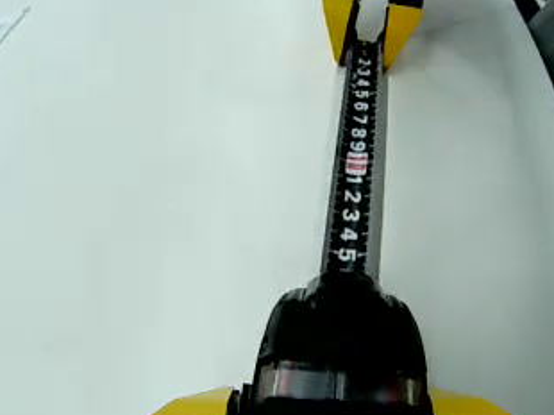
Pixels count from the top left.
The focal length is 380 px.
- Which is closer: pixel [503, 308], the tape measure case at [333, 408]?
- the tape measure case at [333, 408]
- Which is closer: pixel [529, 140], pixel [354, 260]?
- pixel [354, 260]
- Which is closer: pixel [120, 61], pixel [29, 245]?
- pixel [29, 245]
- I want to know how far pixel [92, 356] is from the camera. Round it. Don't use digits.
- seven inches
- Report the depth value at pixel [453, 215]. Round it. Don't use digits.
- seven inches
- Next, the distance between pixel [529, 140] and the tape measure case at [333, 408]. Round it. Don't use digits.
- eight inches
